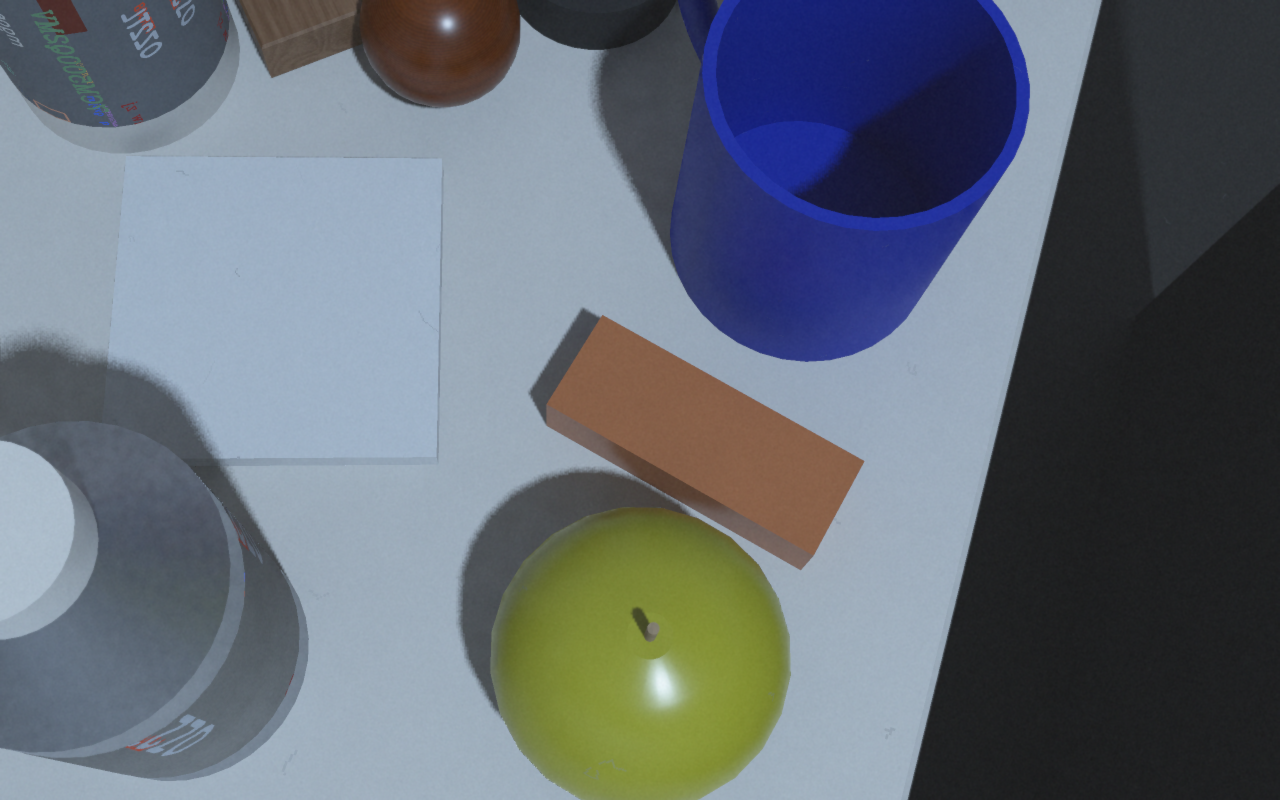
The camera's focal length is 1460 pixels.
How far off is the block at x=702, y=442 from whoever took this picture (centimeters)? Answer in a sentence.
Relative to the camera, the block at x=702, y=442 sits at a depth of 36.4cm.

is the camera less than 20cm away from the tile at x=279, y=309
Write 1 for yes and 0 for no.
0

How much distance separates the camera from the spot at x=127, y=759 (centimeters)? Answer in a sentence.
The spot at x=127, y=759 has a depth from the camera of 28.9cm.

nearer the camera? the spot at x=93, y=44 or the spot at x=1260, y=730
Answer in a sentence.
Between the spot at x=93, y=44 and the spot at x=1260, y=730, the one more in the foreground is the spot at x=93, y=44.

Ranking the spot at x=1, y=615 and the spot at x=1075, y=158 by distance from the camera, which comes out farther? Answer in a sentence.
For the spot at x=1, y=615 versus the spot at x=1075, y=158, the deeper object is the spot at x=1075, y=158.

The spot at x=382, y=64 — depth (centimeters)? Answer in a sentence.
The range from the camera to the spot at x=382, y=64 is 38.2cm.

Estimate how far from the lens the spot at x=830, y=229 is. I need it in centimeters. Answer in a sentence.
Seen from the camera, the spot at x=830, y=229 lies at a depth of 31.4cm.

